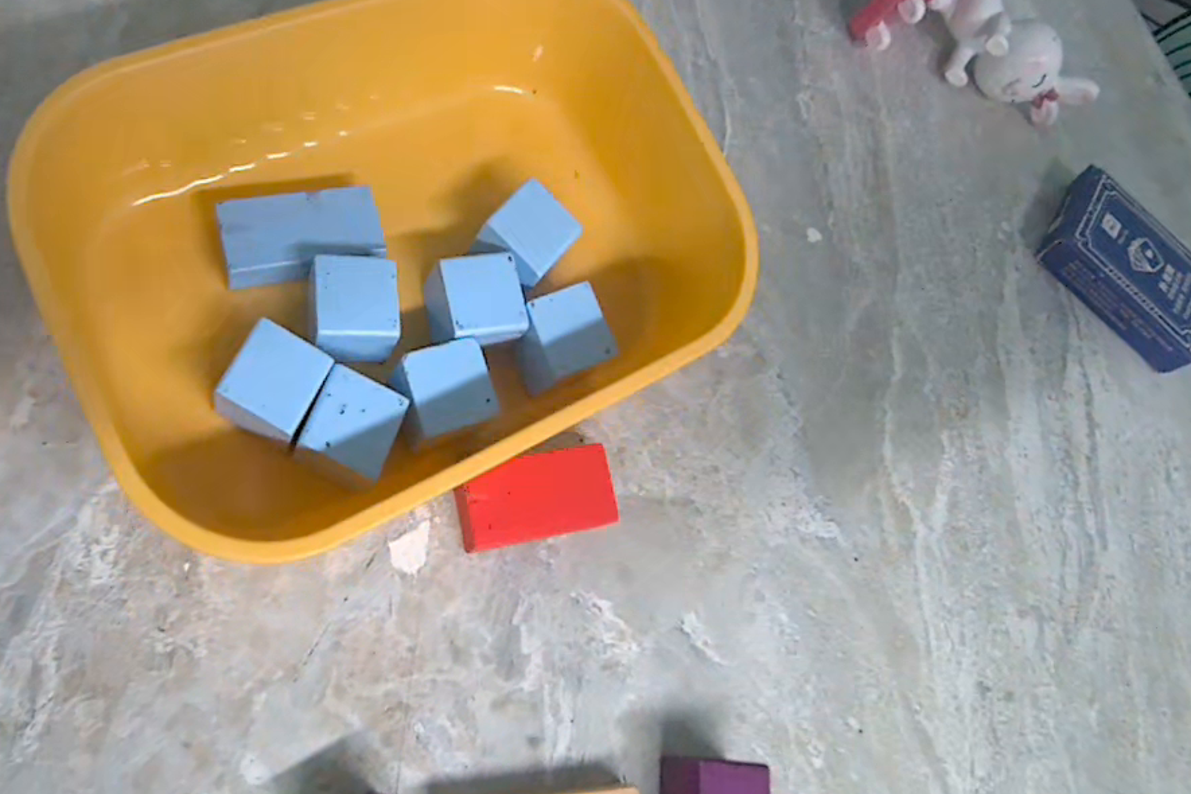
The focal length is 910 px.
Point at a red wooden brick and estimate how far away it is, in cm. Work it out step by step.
Pixel: (551, 493)
Endpoints: (459, 512), (611, 480)
Size in pixels = sqrt((611 - 459)^2 + (512 - 480)^2) = 155 px
Actual size ≈ 6.2 cm
Depth = focal length * actual size / size in pixels = 910 * 6.2 / 155 = 36.4 cm
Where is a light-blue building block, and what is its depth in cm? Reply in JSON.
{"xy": [272, 381], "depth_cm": 31.3}
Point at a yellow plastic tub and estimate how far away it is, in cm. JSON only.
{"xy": [478, 78], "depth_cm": 40.2}
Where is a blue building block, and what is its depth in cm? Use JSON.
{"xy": [532, 229], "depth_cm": 36.2}
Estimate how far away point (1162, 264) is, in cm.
47.6
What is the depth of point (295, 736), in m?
0.312
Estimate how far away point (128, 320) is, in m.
0.335
